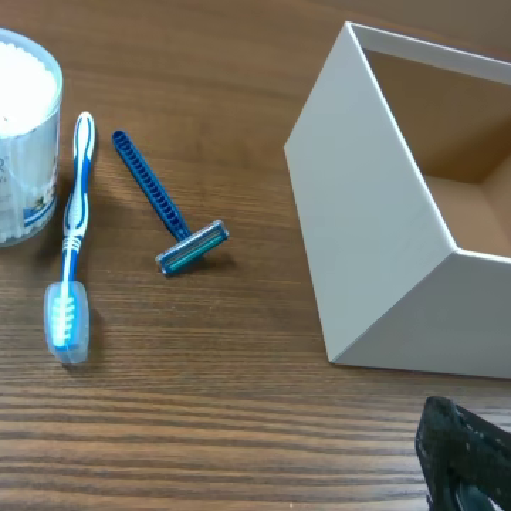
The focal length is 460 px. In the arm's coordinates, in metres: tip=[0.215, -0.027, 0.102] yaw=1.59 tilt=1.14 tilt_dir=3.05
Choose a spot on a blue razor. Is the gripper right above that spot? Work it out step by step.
Blue razor: pixel (196, 242)
Spot straight below the gripper: below the picture
Error right in the picture ≈ 0.023 m
Error up in the picture ≈ 0.137 m
Picture right, in the arm's axes = (cos(yaw), sin(yaw)) = (cos(1.59), sin(1.59)) = (-0.019, 1.000)
Picture up, in the arm's axes = (-sin(yaw), cos(yaw)) = (-1.000, -0.019)
Move = error right * picture right + error up * picture up = 0.023 * (-0.019, 1.000) + 0.137 * (-1.000, -0.019) = (-0.137, 0.020) m
Target = tip + move = (0.215, -0.027) + (-0.137, 0.020) = (0.078, -0.007) m
Length of the move = sqrt((-0.137)^2 + 0.020^2) = 0.138 m
Lined up (within 0.02 m)? 0.138 >= 0.02, so no
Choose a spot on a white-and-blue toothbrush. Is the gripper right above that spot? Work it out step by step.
White-and-blue toothbrush: pixel (64, 295)
Spot straight below the gripper: below the picture
Error right in the picture ≈ -0.041 m
Error up in the picture ≈ 0.085 m
Picture right, in the arm's axes = (cos(yaw), sin(yaw)) = (cos(1.59), sin(1.59)) = (-0.019, 1.000)
Picture up, in the arm's axes = (-sin(yaw), cos(yaw)) = (-1.000, -0.019)
Move = error right * picture right + error up * picture up = -0.041 * (-0.019, 1.000) + 0.085 * (-1.000, -0.019) = (-0.084, -0.043) m
Target = tip + move = (0.215, -0.027) + (-0.084, -0.043) = (0.131, -0.070) m
Length of the move = sqrt((-0.084)^2 + (-0.043)^2) = 0.094 m
Lined up (within 0.02 m)? 0.094 >= 0.02, so no
